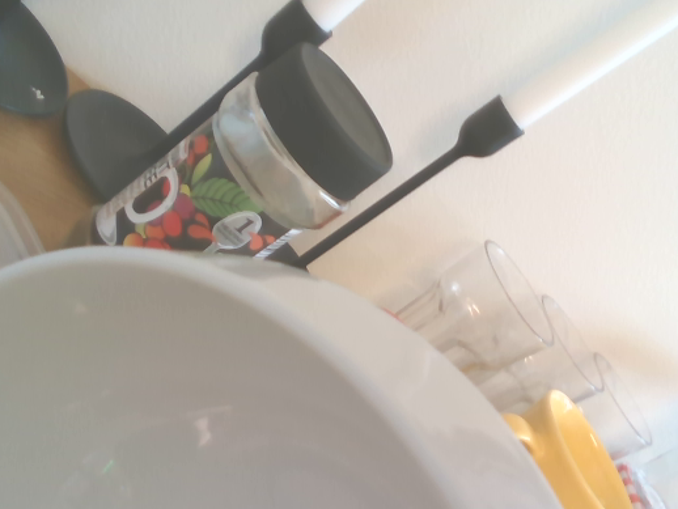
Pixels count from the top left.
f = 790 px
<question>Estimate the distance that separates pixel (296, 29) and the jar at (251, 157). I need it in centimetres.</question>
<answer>14.8 cm</answer>
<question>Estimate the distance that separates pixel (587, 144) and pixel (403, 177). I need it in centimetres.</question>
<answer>12.2 cm</answer>
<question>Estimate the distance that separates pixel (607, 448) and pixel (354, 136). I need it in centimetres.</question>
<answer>38.4 cm</answer>
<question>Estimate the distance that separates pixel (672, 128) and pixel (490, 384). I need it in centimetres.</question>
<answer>20.6 cm</answer>
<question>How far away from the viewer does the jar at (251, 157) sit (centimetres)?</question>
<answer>31.5 cm</answer>
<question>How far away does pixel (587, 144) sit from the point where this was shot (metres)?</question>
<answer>0.528 m</answer>
